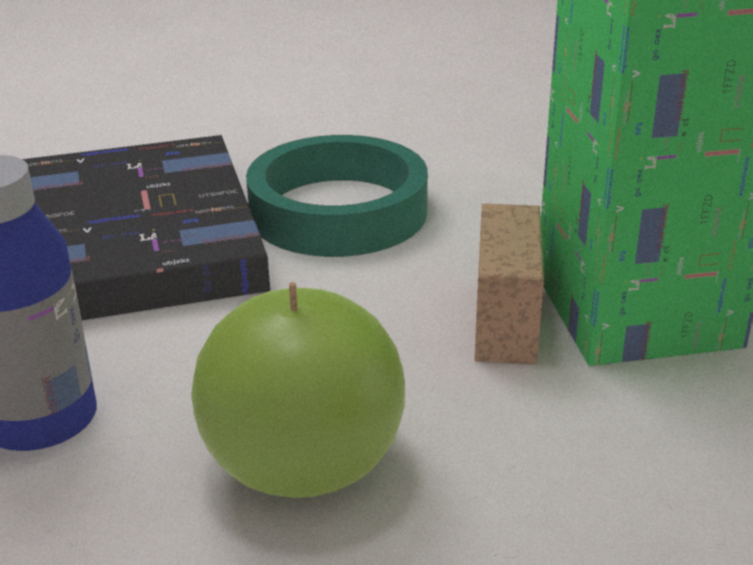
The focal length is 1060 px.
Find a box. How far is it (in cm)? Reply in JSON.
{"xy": [509, 284], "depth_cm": 43.3}
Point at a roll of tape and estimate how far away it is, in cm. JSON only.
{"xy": [338, 221], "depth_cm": 52.2}
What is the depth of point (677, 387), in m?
0.439
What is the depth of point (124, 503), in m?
0.385
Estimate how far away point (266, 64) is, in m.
0.767
